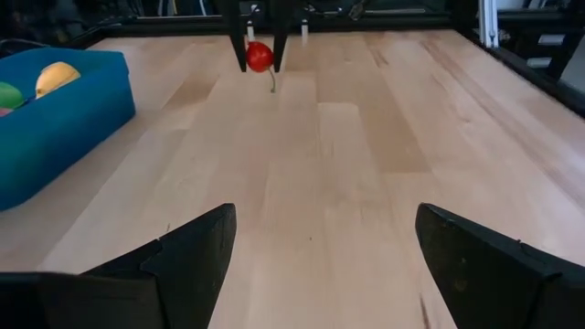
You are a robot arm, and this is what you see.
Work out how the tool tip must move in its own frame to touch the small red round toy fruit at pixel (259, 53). left 42mm, then up 61mm, then forward 173mm
